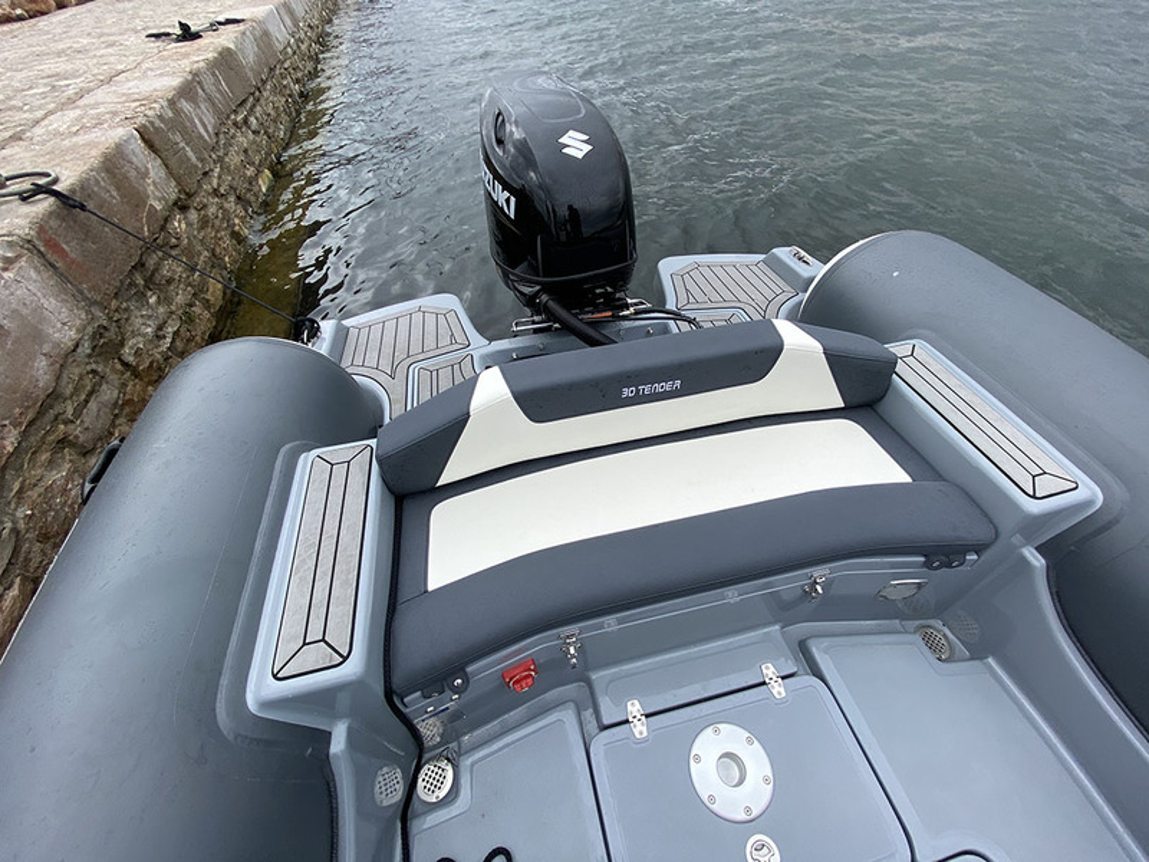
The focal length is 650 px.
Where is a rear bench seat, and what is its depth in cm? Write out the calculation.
Location: (648, 484)
Edge pixels: (402, 532), (894, 433)
Apparent span = √((894 − 402)² + (532 − 433)²) = 502 px
Real span ≈ 91.0 cm
Depth = focal length × real span / apparent span = 650 × 91.0 / 502 = 117.8 cm
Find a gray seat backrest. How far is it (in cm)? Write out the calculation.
Location: (626, 398)
Edge pixels: (377, 450), (894, 355)
Apparent span = √((894 − 377)² + (450 − 355)²) = 526 px
Real span ≈ 99.6 cm
Depth = focal length × real span / apparent span = 650 × 99.6 / 526 = 123.1 cm
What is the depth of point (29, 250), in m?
1.95
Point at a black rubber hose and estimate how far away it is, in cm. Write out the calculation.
Location: (572, 322)
Edge pixels: (539, 299), (612, 344)
Apparent span = √((612 − 539)² + (344 − 299)²) = 86 px
Real span ≈ 21.2 cm
Depth = focal length × real span / apparent span = 650 × 21.2 / 86 = 160.2 cm
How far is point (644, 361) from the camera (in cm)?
120.5
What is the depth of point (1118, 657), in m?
1.04
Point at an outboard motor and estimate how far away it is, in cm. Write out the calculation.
Location: (557, 198)
Edge pixels: (526, 72), (592, 342)
Apparent span = √((592 − 526)² + (342 − 72)²) = 278 px
Real span ≈ 68.8 cm
Depth = focal length × real span / apparent span = 650 × 68.8 / 278 = 160.9 cm
